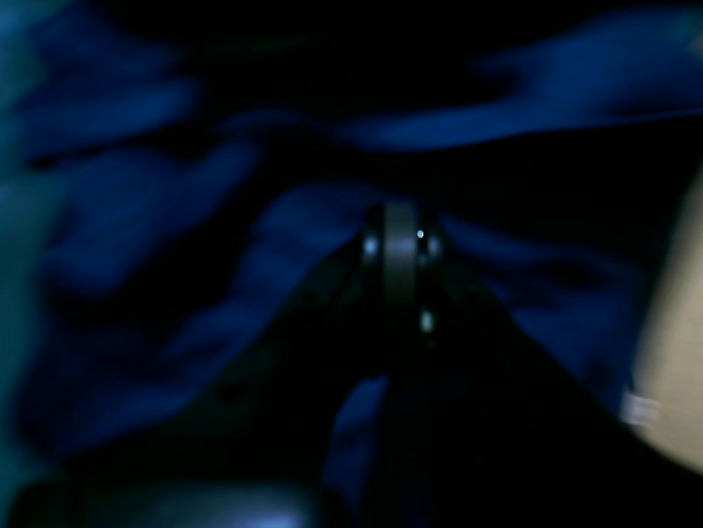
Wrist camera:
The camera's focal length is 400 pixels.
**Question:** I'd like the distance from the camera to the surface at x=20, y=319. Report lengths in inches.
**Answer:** approx. 7.1 inches

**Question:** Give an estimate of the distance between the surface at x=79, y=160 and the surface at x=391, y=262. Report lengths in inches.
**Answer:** approx. 5.4 inches

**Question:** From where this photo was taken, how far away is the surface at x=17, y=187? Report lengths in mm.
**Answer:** approx. 177 millimeters

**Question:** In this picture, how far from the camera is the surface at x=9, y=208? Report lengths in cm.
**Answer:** approx. 17.9 centimeters

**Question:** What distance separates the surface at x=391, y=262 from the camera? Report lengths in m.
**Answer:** approx. 0.096 meters

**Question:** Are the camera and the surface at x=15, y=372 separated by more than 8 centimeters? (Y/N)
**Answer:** Y

